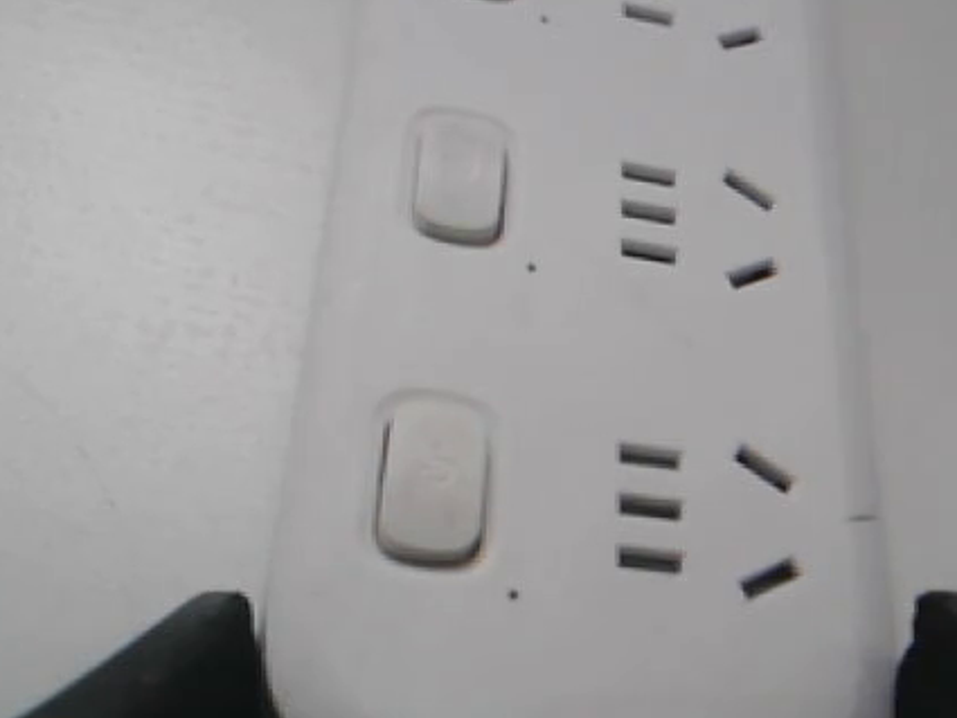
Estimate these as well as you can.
Question: A lid slides in horizontally and hides the end switch only after hiding the power strip. From which side of the image does it enter: left or right?
a. left b. right
Answer: b. right

Question: If a reach ended at the power strip instead of the end switch, which way must the arm go to fix it, right or left?
a. left b. right
Answer: a. left

Question: Cropping slivers off the image's upper edge, which object is lost sooner, the power strip or the end switch?
a. the power strip b. the end switch
Answer: b. the end switch

